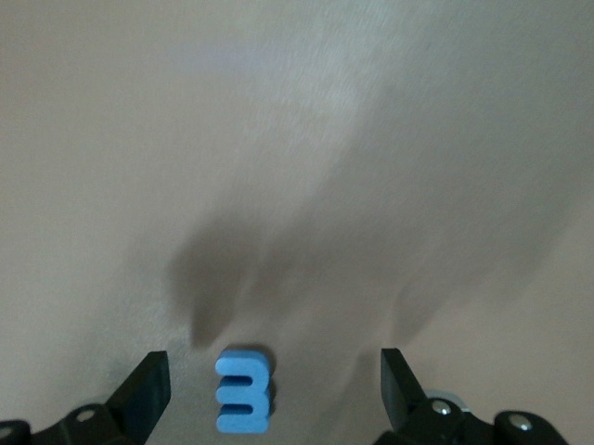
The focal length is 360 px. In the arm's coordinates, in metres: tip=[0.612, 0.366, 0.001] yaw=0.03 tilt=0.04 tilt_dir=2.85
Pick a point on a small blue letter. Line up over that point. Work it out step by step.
Small blue letter: at (242, 393)
Where the gripper would land: (276, 350)
Gap right in the picture ≈ -0.015 m
Gap up in the picture ≈ -0.017 m
Picture right, in the arm's axes = (cos(yaw), sin(yaw)) = (cos(0.03), sin(0.03)) = (1.000, 0.030)
Picture up, in the arm's axes = (-sin(yaw), cos(yaw)) = (-0.030, 1.000)
Move = gap right × picture right + gap up × picture up = -0.015 × (1.000, 0.030) + (-0.017) × (-0.030, 1.000) = (-0.014, -0.017) m
Target = tip + move = (0.612, 0.366) + (-0.014, -0.017) = (0.598, 0.349) m
Distance to move = √((-0.014)² + (-0.017)²) = 0.022 m
Lined up before the move (within 0.02 m)? 0.022 ≥ 0.02, so no
